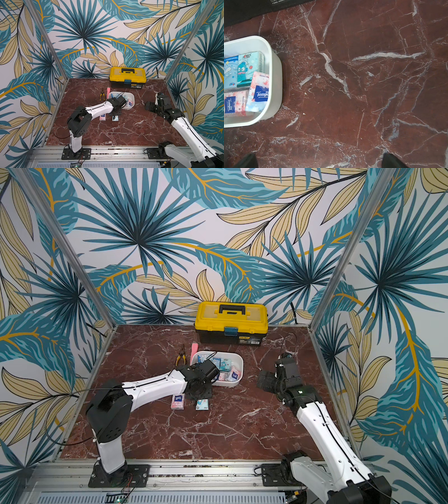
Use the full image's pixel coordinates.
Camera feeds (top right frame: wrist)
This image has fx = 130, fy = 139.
The pink pack near x=232, y=104 — depth? A rough figure will do. -> The pink pack near x=232, y=104 is at a depth of 29 cm.
Check: the pink pack near x=232, y=104 lies to the left of the end effector? True or false? -> true
